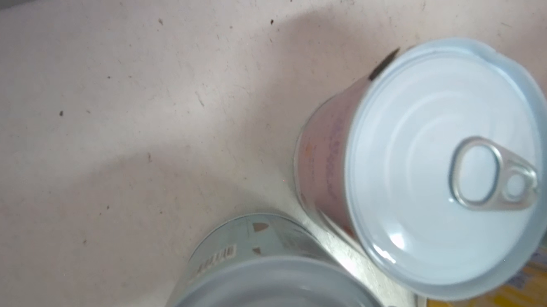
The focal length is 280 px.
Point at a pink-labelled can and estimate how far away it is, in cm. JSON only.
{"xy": [426, 157], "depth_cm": 8.5}
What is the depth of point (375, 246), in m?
0.08
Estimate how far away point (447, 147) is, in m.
0.09
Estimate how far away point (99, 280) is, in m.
0.13
